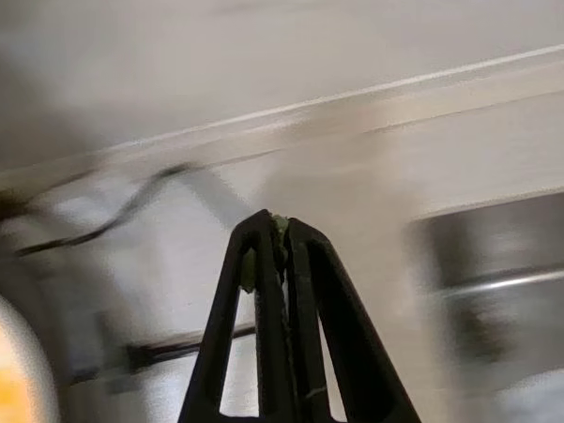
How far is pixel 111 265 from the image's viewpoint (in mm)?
528

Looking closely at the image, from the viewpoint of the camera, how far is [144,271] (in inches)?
20.67

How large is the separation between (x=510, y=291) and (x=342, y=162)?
0.579 feet

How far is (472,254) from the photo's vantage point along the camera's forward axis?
51.4 centimetres

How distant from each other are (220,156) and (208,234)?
74 millimetres

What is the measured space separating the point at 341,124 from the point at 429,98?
0.256 feet

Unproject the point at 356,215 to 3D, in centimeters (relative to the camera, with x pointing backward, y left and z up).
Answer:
(-53.4, -6.2, -0.4)

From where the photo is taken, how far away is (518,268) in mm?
507

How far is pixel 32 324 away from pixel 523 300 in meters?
0.372

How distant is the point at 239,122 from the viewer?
543 mm

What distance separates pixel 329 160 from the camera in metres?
0.556

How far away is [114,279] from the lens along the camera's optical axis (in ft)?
1.714

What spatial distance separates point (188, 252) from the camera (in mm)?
532

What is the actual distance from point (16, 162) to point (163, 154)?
132 mm

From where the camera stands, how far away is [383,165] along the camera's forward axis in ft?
1.802

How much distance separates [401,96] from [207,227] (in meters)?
0.203

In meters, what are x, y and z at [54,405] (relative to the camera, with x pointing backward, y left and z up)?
(-0.332, 0.132, -0.112)

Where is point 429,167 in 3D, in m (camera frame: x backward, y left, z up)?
(-0.546, -0.126, 0.037)
